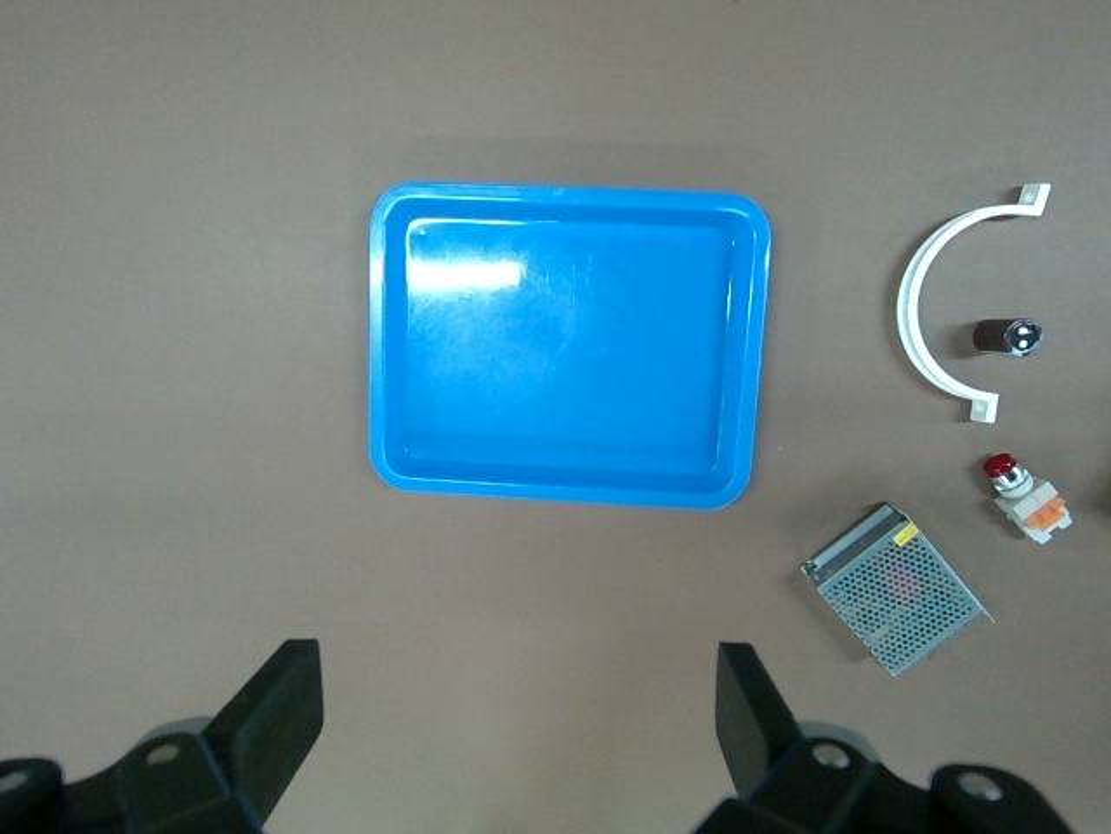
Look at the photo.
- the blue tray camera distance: 600 mm
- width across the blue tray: 335 mm
